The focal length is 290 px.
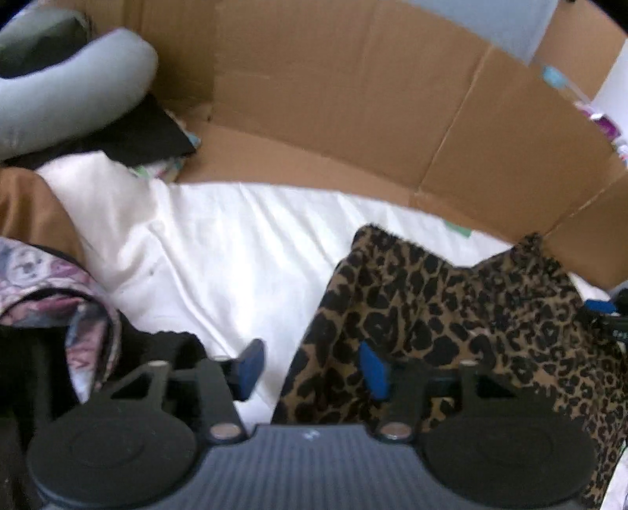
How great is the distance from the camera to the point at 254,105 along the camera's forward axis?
11.18 inches

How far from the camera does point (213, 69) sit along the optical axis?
0.822ft

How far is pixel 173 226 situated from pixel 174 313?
0.071 metres

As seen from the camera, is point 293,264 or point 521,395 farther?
point 293,264

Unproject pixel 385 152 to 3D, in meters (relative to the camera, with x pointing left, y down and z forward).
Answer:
(-0.086, -0.145, 0.320)

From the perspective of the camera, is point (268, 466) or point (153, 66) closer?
point (268, 466)

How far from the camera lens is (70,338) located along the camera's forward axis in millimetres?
108

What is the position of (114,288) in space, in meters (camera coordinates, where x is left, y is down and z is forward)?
(0.146, 0.011, 0.175)

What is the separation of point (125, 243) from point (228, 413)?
0.183 metres

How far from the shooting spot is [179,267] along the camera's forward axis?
19.6 cm

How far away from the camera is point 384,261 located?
0.202 m

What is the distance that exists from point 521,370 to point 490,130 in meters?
0.244

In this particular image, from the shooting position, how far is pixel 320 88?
0.260 m

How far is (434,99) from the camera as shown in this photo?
0.251 metres

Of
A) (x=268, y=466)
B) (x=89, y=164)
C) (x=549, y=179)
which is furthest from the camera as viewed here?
(x=549, y=179)

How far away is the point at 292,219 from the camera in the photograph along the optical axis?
243mm

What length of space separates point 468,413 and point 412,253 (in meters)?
0.165

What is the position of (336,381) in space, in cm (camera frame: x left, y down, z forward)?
(-1.2, 5.9, 15.0)

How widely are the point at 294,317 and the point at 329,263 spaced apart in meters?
0.057

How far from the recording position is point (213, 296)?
0.195m

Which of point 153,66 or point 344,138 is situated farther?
point 344,138

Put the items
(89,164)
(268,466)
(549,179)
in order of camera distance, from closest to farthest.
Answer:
(268,466) < (89,164) < (549,179)

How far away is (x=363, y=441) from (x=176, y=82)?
389mm
